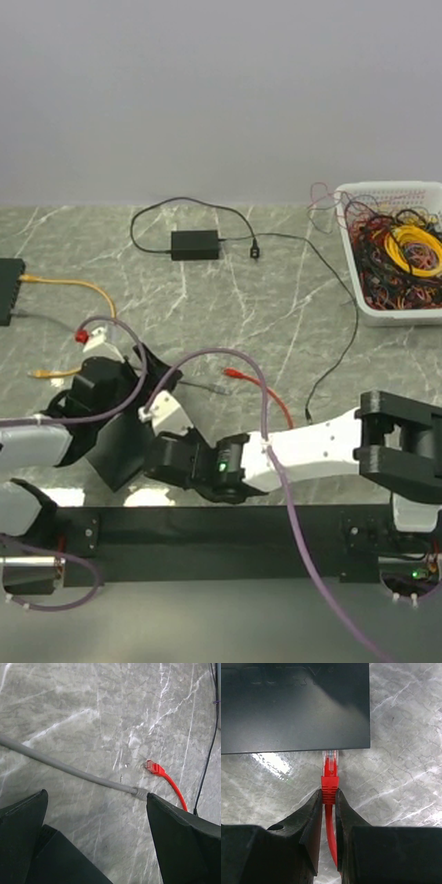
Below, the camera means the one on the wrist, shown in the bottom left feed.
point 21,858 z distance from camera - 4in
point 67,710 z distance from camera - 7in
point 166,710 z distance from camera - 11in
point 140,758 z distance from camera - 10in
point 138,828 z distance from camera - 9in
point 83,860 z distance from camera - 6in
